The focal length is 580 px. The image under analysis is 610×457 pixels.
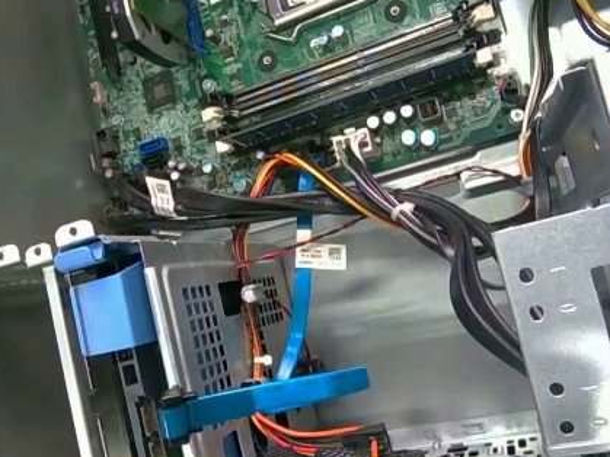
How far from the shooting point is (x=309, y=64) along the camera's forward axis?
0.322 metres

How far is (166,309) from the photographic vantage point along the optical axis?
0.687 feet

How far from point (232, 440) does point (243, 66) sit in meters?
0.213

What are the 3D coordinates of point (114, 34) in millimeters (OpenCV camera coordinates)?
(-118, -120, 355)

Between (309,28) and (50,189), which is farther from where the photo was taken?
(309,28)

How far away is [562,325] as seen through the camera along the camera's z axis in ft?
0.496

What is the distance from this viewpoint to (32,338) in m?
0.274

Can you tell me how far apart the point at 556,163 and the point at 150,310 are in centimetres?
16.9

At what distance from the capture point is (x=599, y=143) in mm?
173

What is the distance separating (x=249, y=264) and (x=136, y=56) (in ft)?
0.568

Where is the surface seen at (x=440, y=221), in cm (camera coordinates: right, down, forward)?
(5.7, -0.3, 24.8)

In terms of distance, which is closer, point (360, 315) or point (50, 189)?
point (50, 189)

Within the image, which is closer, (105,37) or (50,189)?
(50,189)

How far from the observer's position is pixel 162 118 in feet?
1.172

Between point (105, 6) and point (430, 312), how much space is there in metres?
0.276

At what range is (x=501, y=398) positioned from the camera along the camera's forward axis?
31.0 centimetres

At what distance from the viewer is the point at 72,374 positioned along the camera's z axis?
206mm

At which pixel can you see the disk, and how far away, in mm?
[121,427], 202 mm

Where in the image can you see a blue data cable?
[274,398]
